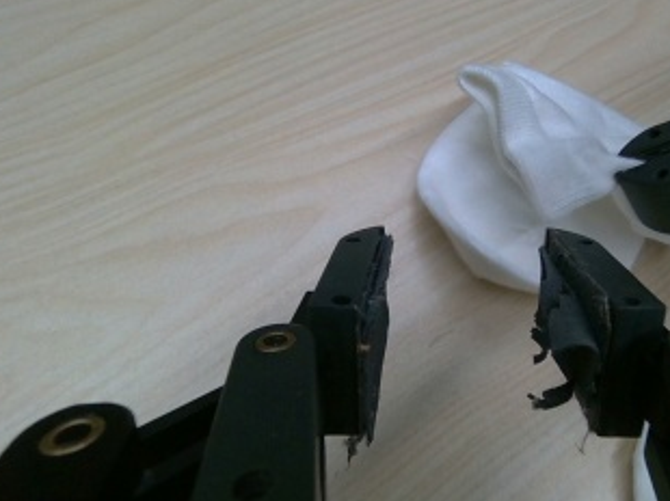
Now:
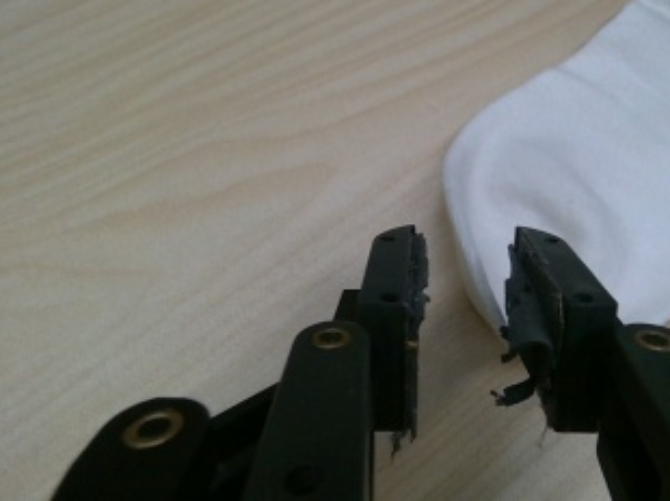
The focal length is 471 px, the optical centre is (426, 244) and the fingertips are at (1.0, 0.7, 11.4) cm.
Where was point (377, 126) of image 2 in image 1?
[361, 174]
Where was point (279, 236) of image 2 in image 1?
[270, 271]
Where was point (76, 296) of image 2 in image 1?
[84, 322]
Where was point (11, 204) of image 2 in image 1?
[29, 237]
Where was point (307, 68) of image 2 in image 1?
[300, 121]
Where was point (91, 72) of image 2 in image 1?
[106, 120]
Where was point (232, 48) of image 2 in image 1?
[233, 102]
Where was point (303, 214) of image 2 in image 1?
[292, 252]
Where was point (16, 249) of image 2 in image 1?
[31, 278]
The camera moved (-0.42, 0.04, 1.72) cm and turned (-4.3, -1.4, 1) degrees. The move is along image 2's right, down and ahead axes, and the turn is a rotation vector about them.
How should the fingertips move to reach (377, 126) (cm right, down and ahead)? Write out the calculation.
Match in image 1: (361, 174)
Lens distortion: small
Corrected for the turn = (361, 174) rotated by (4.3, 1.4, -1) degrees = (370, 139)
Parallax in y = 139 - 126 = 13 px
Pixels from centre = 139 - 244 = -105 px
Depth = (focal length · move down - pixels from centre · move ahead) / parallax = (471 · 0.04 - (-105) · 1.72) / 13 = (18.84 - (-180.6)) / 13 = 199.44 / 13 = 15.3 cm
Right of the camera = (x - centre x) · depth / focal length = (377 - 426) · 15.3 / 471 = -1.6 cm
Down from the camera = (y - centre y) · depth / focal length = (126 - 244) · 15.3 / 471 = -3.8 cm
From the fingertips = (right, down, depth) - fingertips = (-1.6, -3.8, 15.3) - (1.0, 0.7, 11.4) = (-2.6, -4.5, 3.9) cm
Between the fingers? no
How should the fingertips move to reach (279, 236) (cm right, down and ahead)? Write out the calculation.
Match in image 1: (270, 271)
Lens distortion: small
Corrected for the turn = (270, 271) rotated by (4.3, 1.4, -1) degrees = (283, 238)
Parallax in x = 283 - 279 = 4 px, too small to triangulate
Depth by eye ≈ 13.1 cm
Right of the camera = (x - centre x) · depth / focal length = (279 - 426) · 13.1 / 471 = -4.1 cm
Down from the camera = (y - centre y) · depth / focal length = (236 - 244) · 13.1 / 471 = -0.2 cm
From the fingertips = (right, down, depth) - fingertips = (-4.1, -0.2, 13.1) - (1.0, 0.7, 11.4) = (-5.1, -0.9, 1.7) cm
Between the fingers? no
